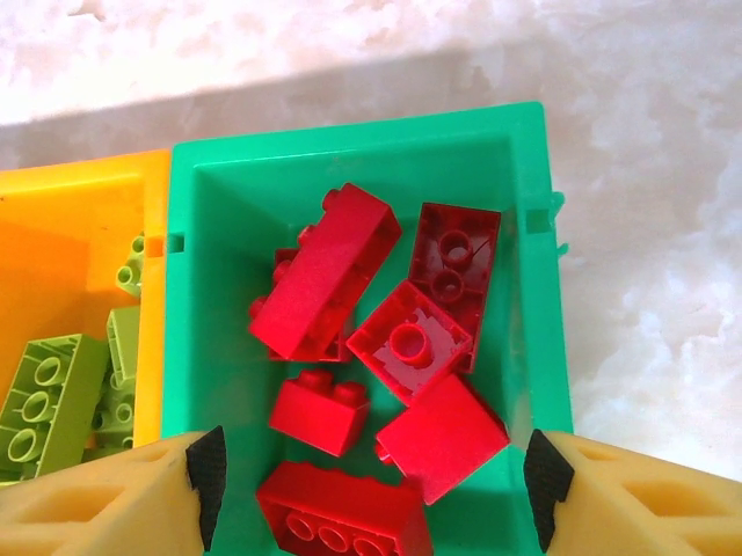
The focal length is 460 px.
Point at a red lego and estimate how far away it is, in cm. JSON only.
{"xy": [444, 437], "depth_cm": 16.5}
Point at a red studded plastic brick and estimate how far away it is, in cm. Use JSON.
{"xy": [320, 512], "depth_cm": 16.3}
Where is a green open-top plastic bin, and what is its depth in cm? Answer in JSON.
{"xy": [246, 191], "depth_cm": 16.8}
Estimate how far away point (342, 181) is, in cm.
16.3
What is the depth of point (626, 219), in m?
0.191
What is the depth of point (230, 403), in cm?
16.2
